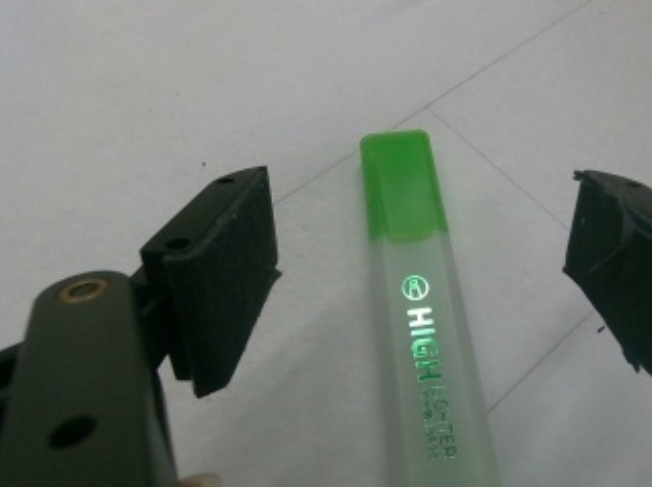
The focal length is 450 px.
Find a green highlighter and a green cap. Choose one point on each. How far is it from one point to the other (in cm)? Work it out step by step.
Green highlighter: pixel (437, 414), depth ≈ 11.0 cm
Green cap: pixel (404, 194), depth ≈ 14.0 cm
Offset in the image plane ≈ 5.8 cm
Depth offset = 14.0 − 11.0 = 3.0 cm
Total distance = √(offset in the image plane² + depth offset²) = √(5.8² + 3.0²) = 6.5 cm
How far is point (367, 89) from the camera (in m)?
0.180
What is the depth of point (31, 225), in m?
0.152
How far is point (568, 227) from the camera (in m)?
0.149
